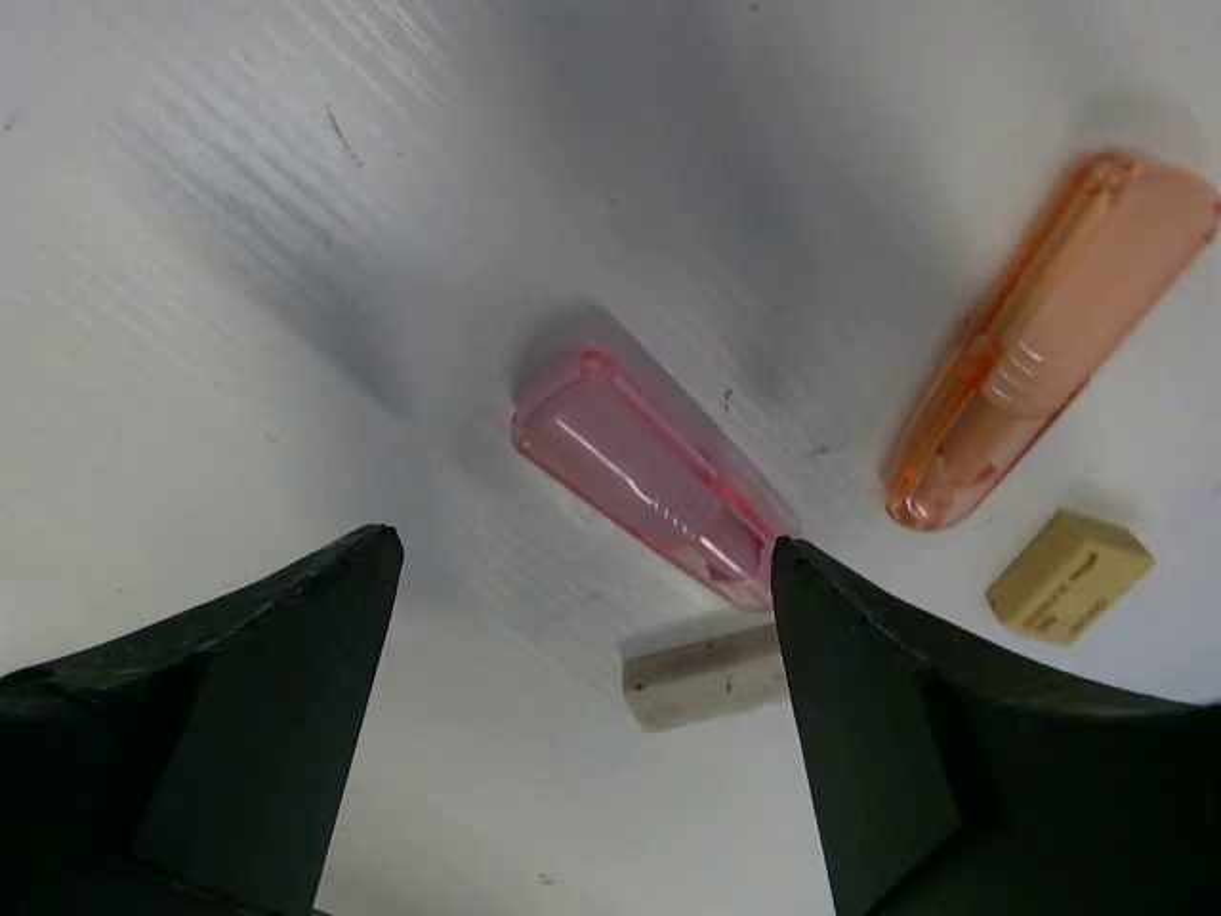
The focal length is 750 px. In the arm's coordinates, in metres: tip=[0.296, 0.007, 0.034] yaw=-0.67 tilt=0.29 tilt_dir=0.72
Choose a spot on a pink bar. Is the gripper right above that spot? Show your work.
Pink bar: at (649, 478)
Going straight down, the gripper lands at: (579, 504)
Gap right in the picture ≈ 0.015 m
Gap up in the picture ≈ 0.007 m
Picture right, in the arm's axes = (cos(yaw), sin(yaw)) = (cos(-0.67), sin(-0.67)) = (0.784, -0.621)
Picture up, in the arm's axes = (-sin(yaw), cos(yaw)) = (0.621, 0.784)
Move = gap right * picture right + gap up * picture up = 0.015 * (0.784, -0.621) + 0.007 * (0.621, 0.784) = (0.016, -0.004) m
New position = tip + move = (0.296, 0.007) + (0.016, -0.004) = (0.312, 0.003) m
Length of the move = sqrt(0.016^2 + (-0.004)^2) = 0.016 m
Lined up (within 0.02 m)? 0.016 < 0.02, so yes
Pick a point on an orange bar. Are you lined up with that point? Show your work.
Orange bar: at (1040, 334)
Going straight down, the gripper lands at: (579, 504)
Gap right in the picture ≈ 0.088 m
Gap up in the picture ≈ 0.039 m
Picture right, in the arm's axes = (cos(yaw), sin(yaw)) = (cos(-0.67), sin(-0.67)) = (0.784, -0.621)
Picture up, in the arm's axes = (-sin(yaw), cos(yaw)) = (0.621, 0.784)
Move = gap right * picture right + gap up * picture up = 0.088 * (0.784, -0.621) + 0.039 * (0.621, 0.784) = (0.093, -0.024) m
New position = tip + move = (0.296, 0.007) + (0.093, -0.024) = (0.389, -0.017) m
Length of the move = sqrt(0.093^2 + (-0.024)^2) = 0.096 m
Lined up (within 0.02 m)? 0.096 >= 0.02, so no
